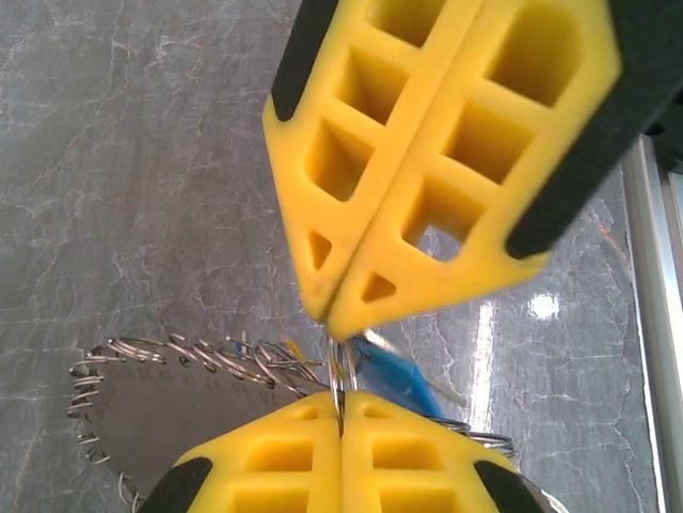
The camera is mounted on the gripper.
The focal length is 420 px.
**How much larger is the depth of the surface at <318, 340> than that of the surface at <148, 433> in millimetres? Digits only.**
68

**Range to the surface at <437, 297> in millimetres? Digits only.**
64

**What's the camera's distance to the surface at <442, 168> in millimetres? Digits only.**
61

